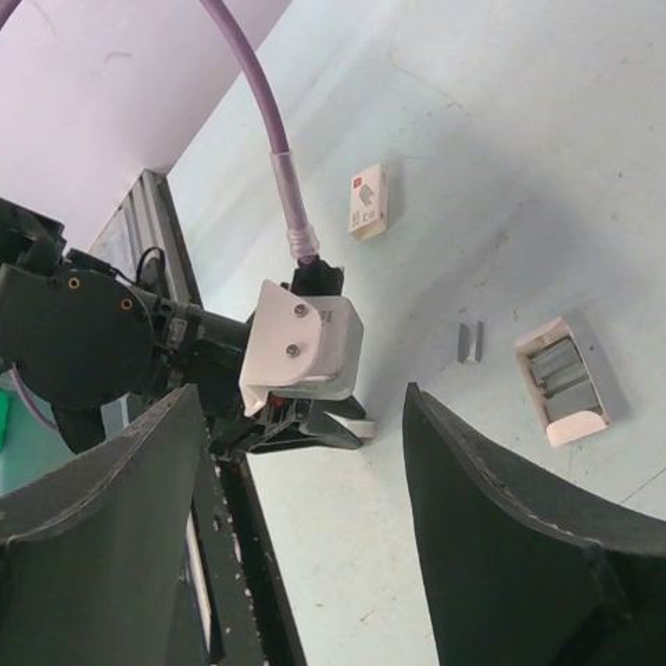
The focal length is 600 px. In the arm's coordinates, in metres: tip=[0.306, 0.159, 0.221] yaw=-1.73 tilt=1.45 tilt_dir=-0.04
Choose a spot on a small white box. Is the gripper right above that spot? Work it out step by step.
Small white box: pixel (368, 186)
Spot straight below the gripper: (616, 523)
Offset right in the picture ≈ -0.116 m
Offset up in the picture ≈ 0.273 m
Picture right, in the arm's axes = (cos(yaw), sin(yaw)) = (cos(-1.73), sin(-1.73)) = (-0.159, -0.987)
Picture up, in the arm's axes = (-sin(yaw), cos(yaw)) = (0.987, -0.159)
Move = offset right · picture right + offset up · picture up = -0.116 · (-0.159, -0.987) + 0.273 · (0.987, -0.159) = (0.288, 0.071) m
New position = tip + move = (0.306, 0.159) + (0.288, 0.071) = (0.594, 0.230) m
Distance to move = √(0.288² + 0.071²) = 0.297 m
Lined up (within 0.02 m)? 0.297 ≥ 0.02, so no
